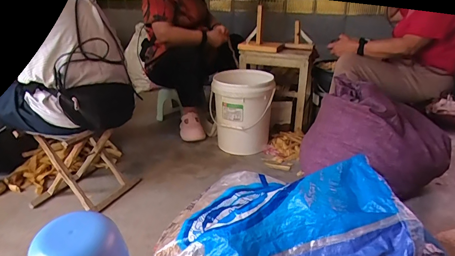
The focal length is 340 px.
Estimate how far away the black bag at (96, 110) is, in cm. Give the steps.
Opposite edges: (59, 104), (134, 98)
True span: about 25.4 cm
Span in the image = sqrt((134 - 59)^2 + (104 - 98)^2) = 75 px
Distance = focal length * true span / span in the image = 340 * 25.4 / 75 = 115.1 cm
